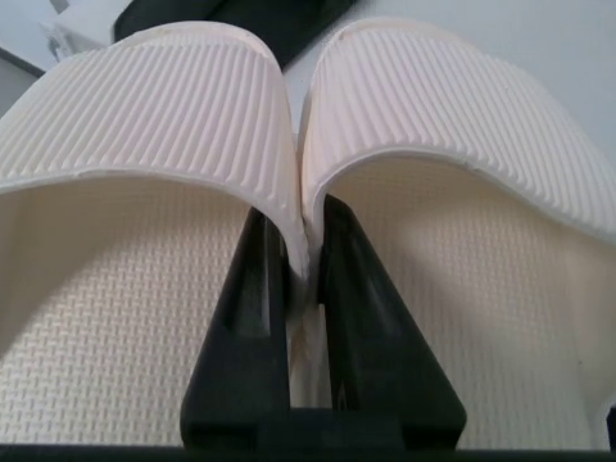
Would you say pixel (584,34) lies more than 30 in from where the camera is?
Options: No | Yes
No

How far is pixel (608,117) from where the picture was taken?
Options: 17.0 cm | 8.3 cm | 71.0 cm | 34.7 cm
34.7 cm

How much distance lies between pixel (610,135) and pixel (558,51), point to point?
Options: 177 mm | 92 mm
92 mm

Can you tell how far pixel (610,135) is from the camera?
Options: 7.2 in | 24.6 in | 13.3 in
13.3 in

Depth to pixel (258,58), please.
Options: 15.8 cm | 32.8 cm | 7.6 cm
15.8 cm

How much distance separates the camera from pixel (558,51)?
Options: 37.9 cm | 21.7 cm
37.9 cm

